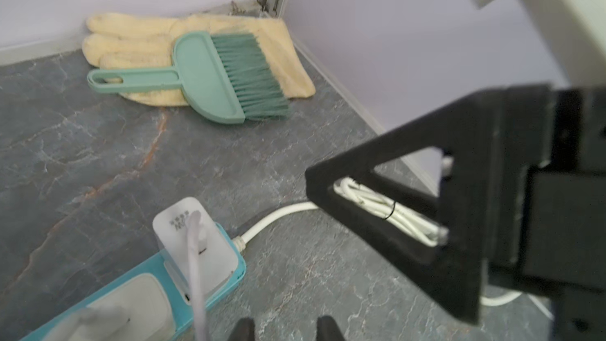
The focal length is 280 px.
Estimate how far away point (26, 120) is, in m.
0.24
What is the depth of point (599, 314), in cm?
6.6
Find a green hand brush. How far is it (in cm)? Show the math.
Position in the image: (221, 73)
Edges: (89, 73), (276, 79)
Apparent span = √((276 - 89)² + (79 - 73)²) = 187 px
Physical span ≈ 19.9 cm
Distance = focal length × physical span / apparent span = 280 × 19.9 / 187 = 29.8 cm
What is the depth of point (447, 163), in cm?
8.0
